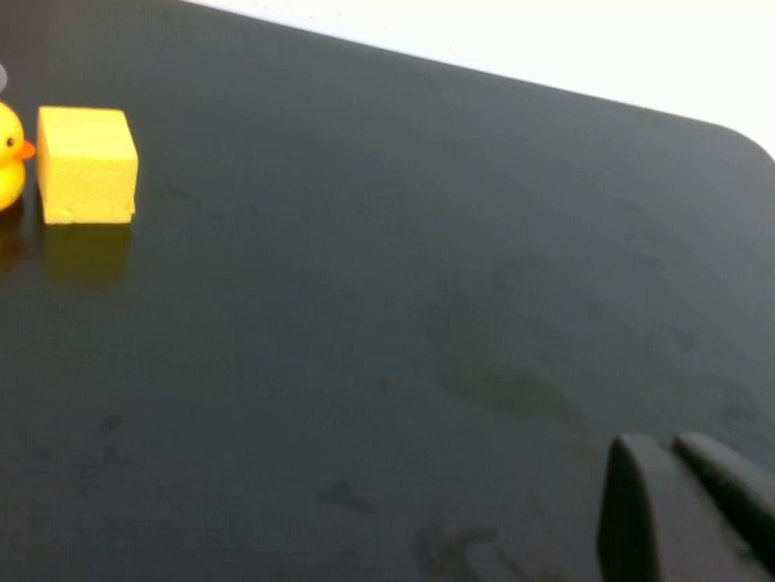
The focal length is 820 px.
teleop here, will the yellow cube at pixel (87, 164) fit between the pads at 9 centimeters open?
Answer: yep
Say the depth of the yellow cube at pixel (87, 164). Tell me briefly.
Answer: The yellow cube at pixel (87, 164) is at a depth of 43.3 centimeters.
